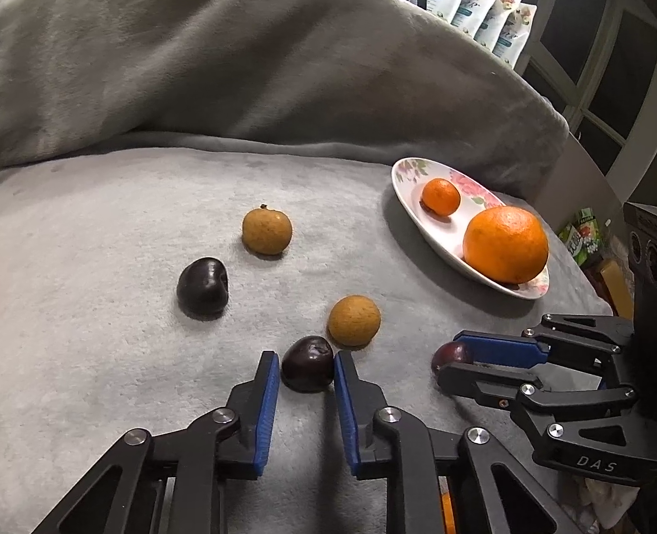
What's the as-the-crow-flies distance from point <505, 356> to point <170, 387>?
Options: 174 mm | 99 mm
174 mm
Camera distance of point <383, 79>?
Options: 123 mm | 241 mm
241 mm
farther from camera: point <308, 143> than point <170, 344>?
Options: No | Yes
Yes
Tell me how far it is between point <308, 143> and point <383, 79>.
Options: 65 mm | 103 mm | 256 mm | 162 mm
103 mm
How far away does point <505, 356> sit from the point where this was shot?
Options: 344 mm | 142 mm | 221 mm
142 mm
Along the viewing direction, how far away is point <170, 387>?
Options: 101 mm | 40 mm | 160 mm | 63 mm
101 mm
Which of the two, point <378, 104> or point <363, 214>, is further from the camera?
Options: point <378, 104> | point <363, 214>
point <378, 104>
